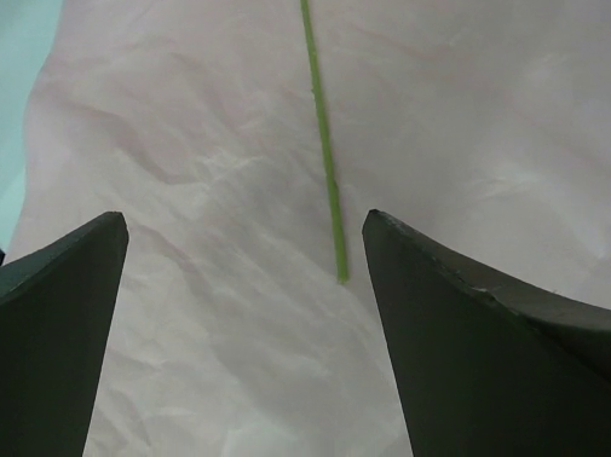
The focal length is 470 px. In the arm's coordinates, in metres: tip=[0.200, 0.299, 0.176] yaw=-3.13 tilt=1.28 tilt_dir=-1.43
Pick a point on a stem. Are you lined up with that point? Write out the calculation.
Stem: at (340, 244)
Where the gripper would land if it went straight down: (343, 274)
Gap right in the image ≈ 0.000 m
Gap up in the image ≈ 0.018 m
Image right, in the arm's axes = (cos(yaw), sin(yaw)) = (cos(-3.13), sin(-3.13)) = (-1.000, -0.012)
Image up, in the arm's axes = (-sin(yaw), cos(yaw)) = (0.012, -1.000)
Move = gap right * image right + gap up * image up = 0.000 * (-1.000, -0.012) + 0.018 * (0.012, -1.000) = (0.000, -0.018) m
Goal = tip + move = (0.200, 0.299) + (0.000, -0.018) = (0.200, 0.281) m
Distance to move = sqrt(0.000^2 + (-0.018)^2) = 0.018 m
Lined up (within 0.02 m)? 0.018 < 0.02, so yes
